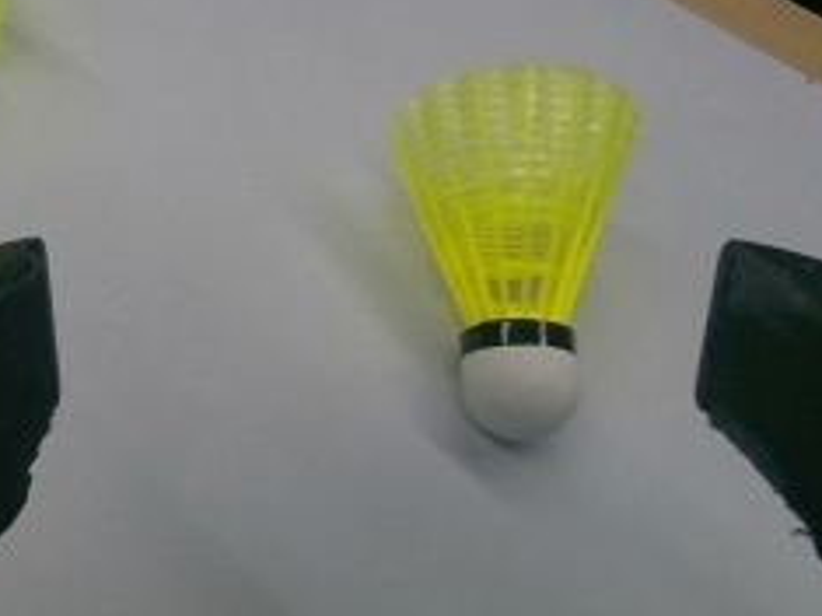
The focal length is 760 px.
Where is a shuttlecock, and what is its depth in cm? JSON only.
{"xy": [508, 141], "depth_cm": 17.6}
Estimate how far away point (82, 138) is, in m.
0.219
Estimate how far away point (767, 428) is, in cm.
8.3
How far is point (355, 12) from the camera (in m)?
0.280
